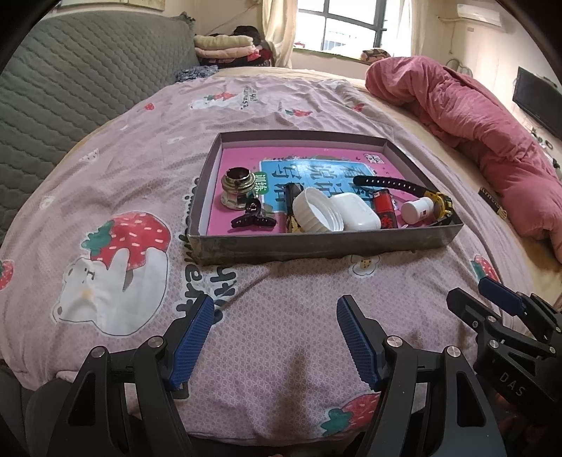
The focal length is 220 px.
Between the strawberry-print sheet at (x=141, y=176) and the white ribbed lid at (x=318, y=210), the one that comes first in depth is the white ribbed lid.
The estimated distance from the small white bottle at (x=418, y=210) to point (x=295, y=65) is 2950 mm.
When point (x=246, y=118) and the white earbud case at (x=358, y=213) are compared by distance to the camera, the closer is the white earbud case at (x=358, y=213).
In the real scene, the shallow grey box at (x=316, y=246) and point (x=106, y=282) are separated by 204 mm, point to point.
